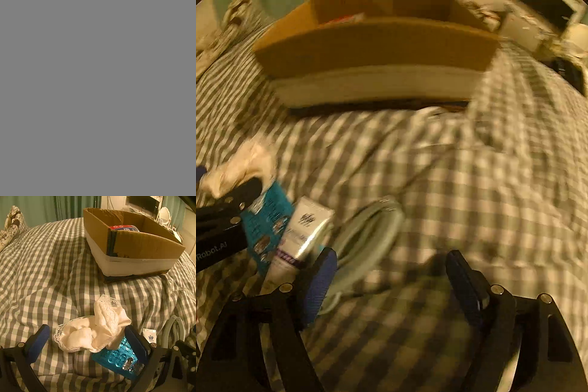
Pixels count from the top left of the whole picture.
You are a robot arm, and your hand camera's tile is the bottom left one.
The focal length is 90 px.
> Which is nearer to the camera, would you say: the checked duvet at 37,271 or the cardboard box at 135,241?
cardboard box
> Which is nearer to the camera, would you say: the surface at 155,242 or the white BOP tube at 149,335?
surface at 155,242
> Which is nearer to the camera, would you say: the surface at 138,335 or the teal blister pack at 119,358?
surface at 138,335
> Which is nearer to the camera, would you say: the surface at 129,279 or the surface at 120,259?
surface at 120,259
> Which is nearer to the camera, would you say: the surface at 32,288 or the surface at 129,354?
surface at 129,354
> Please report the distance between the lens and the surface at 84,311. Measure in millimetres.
144
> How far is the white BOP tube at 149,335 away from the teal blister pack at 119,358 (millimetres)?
65
